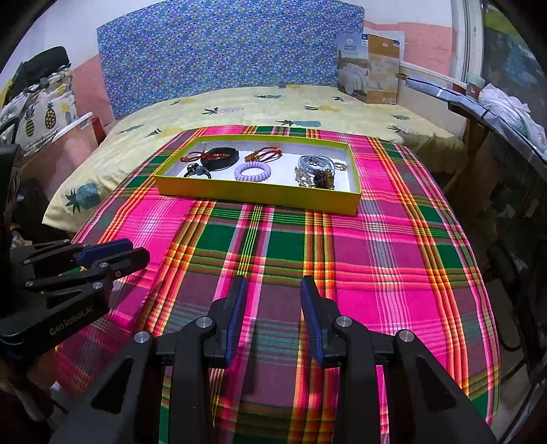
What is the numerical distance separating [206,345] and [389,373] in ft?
0.241

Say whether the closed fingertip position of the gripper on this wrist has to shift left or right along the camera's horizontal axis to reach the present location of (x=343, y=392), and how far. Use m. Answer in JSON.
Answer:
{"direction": "right", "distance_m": 0.021}

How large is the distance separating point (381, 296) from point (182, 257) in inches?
7.85

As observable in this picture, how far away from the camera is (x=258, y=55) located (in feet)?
3.516

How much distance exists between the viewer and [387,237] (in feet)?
0.714

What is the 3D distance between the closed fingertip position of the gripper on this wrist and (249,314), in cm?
5.2

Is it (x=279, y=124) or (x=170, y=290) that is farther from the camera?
(x=279, y=124)

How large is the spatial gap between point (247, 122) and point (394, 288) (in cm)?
72.6

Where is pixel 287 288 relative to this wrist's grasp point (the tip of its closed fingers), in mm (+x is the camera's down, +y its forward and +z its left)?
(16, 51, -12)

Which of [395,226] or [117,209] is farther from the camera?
[117,209]

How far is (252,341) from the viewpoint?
0.145 m

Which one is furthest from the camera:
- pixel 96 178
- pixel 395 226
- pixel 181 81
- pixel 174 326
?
pixel 181 81

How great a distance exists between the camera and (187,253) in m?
0.206

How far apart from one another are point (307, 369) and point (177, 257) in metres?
0.163

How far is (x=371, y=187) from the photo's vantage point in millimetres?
285

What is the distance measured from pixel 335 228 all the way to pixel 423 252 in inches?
4.51

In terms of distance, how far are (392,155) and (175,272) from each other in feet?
1.414

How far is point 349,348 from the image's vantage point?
64 mm

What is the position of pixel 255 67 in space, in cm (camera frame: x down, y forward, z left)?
(-112.1, 113.3, 11.2)

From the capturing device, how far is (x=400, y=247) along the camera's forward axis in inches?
8.18

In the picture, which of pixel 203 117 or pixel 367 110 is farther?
pixel 367 110

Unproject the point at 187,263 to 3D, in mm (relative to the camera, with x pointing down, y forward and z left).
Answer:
(34, 198, 86)

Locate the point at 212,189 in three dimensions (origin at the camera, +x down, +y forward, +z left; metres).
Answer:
(-0.050, 0.253, 0.075)

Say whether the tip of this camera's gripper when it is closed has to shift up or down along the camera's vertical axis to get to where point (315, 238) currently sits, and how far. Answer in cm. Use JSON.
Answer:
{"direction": "up", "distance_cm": 2.7}

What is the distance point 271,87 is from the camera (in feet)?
4.043

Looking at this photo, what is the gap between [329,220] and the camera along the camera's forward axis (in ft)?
0.774

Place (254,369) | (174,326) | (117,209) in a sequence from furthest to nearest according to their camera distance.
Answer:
(117,209)
(174,326)
(254,369)
